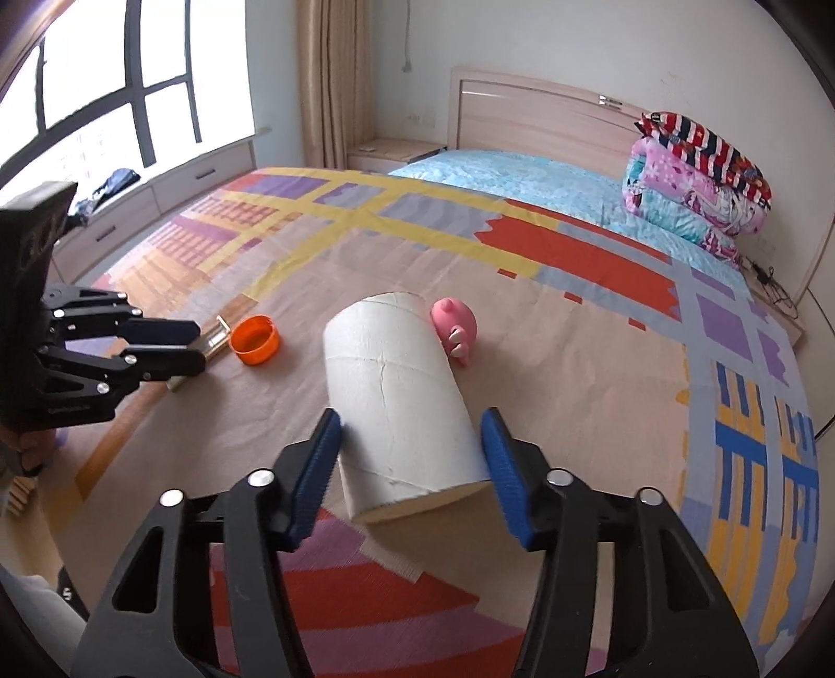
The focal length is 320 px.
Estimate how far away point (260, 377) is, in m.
0.164
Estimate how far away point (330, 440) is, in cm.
9.8
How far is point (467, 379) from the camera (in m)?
0.161
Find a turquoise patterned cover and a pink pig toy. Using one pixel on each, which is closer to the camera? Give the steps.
Turquoise patterned cover: pixel (543, 182), depth ≈ 118.3 cm
Pink pig toy: pixel (453, 321), depth ≈ 15.5 cm
Depths: 15.5 < 118.3
Closer: pink pig toy
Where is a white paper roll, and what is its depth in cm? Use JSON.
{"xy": [413, 455], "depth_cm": 9.7}
